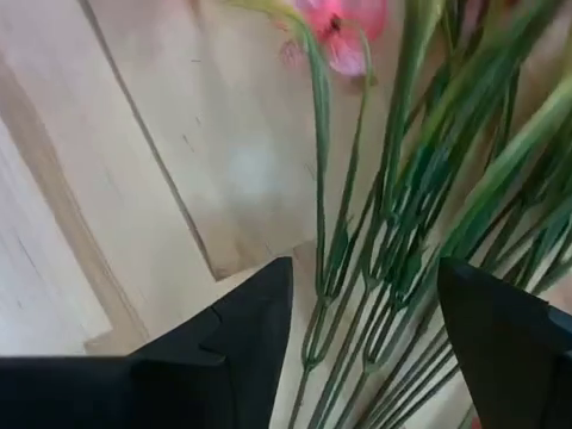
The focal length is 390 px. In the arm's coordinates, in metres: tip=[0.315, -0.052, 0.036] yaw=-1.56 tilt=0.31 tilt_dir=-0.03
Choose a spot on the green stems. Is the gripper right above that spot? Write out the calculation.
Green stems: at (395, 232)
Spot straight below the gripper: (364, 252)
Error right in the image ≈ 0.012 m
Error up in the image ≈ 0.009 m
Image right, in the arm's axes = (cos(yaw), sin(yaw)) = (cos(-1.56), sin(-1.56)) = (0.011, -1.000)
Image up, in the arm's axes = (-sin(yaw), cos(yaw)) = (1.000, 0.011)
Move = error right × image right + error up × image up = 0.012 × (0.011, -1.000) + 0.009 × (1.000, 0.011) = (0.009, -0.012) m
Target = tip + move = (0.315, -0.052) + (0.009, -0.012) = (0.324, -0.064) m
Length of the move = √(0.009² + (-0.012)²) = 0.015 m
Lined up (within 0.02 m)? 0.015 < 0.02, so yes
